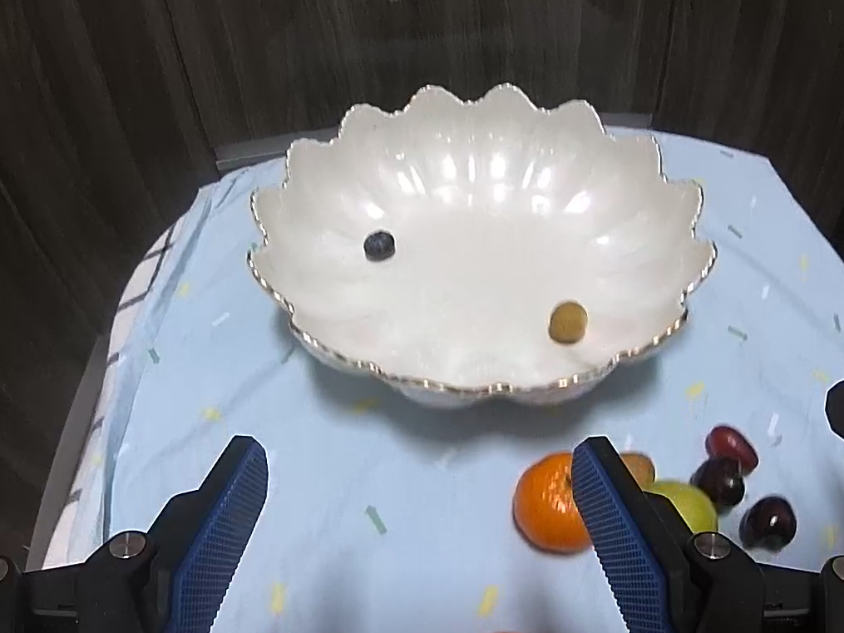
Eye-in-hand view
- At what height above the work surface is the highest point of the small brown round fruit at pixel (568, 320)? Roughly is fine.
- 1 in.
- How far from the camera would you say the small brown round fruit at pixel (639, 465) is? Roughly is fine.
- 9 in.
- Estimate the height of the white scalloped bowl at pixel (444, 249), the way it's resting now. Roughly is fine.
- 2 in.
